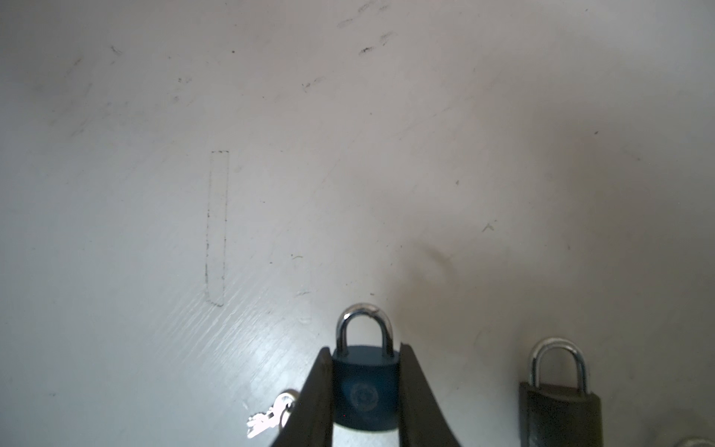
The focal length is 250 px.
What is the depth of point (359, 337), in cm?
13.7
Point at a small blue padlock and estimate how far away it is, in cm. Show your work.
Pixel: (366, 371)
Edges: (333, 367), (398, 367)
Size in pixels = 398 - 333 = 65 px
Actual size ≈ 2.1 cm
Depth = focal length × actual size / size in pixels = 250 × 2.1 / 65 = 8.1 cm
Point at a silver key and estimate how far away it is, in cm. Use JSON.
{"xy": [269, 419], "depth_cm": 13.4}
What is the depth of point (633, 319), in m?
0.126
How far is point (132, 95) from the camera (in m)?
0.174
